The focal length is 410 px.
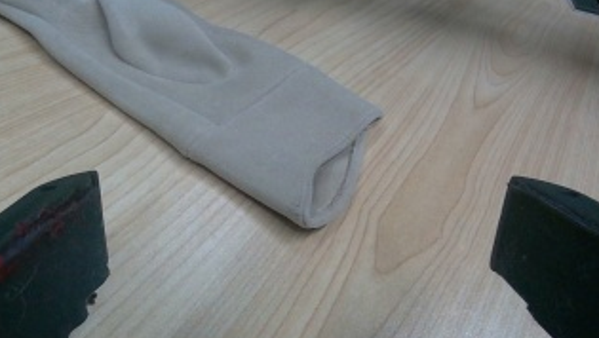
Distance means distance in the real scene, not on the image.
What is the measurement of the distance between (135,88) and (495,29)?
25.2 cm

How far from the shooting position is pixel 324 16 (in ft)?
0.906

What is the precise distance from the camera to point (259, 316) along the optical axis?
0.124 metres

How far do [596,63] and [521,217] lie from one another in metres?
0.274

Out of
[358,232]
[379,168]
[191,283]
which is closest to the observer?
[191,283]

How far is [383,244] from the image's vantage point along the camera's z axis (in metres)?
0.154

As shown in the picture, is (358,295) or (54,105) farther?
(54,105)

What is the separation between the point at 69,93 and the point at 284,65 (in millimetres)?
109

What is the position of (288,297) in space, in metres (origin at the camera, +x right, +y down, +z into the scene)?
(-0.004, 0.041, 0.131)

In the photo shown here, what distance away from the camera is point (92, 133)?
16.4 cm

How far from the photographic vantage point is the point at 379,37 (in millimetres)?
270

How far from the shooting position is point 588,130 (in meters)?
0.236

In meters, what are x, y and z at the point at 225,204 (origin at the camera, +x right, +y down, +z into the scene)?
(-0.028, 0.013, 0.152)

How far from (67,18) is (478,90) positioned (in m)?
0.231

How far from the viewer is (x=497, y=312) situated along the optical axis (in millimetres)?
143

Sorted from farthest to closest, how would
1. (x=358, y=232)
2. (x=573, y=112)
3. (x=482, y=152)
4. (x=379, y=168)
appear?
(x=573, y=112) → (x=482, y=152) → (x=379, y=168) → (x=358, y=232)

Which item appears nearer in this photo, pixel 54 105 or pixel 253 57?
pixel 54 105

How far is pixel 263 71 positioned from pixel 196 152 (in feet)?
0.241

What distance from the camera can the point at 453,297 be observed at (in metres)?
0.143

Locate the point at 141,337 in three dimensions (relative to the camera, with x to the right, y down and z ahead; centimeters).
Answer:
(-4.5, 4.8, 11.2)

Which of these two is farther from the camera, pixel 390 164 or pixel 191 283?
pixel 390 164

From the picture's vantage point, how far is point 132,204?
0.143 metres

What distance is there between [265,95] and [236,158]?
0.161 feet
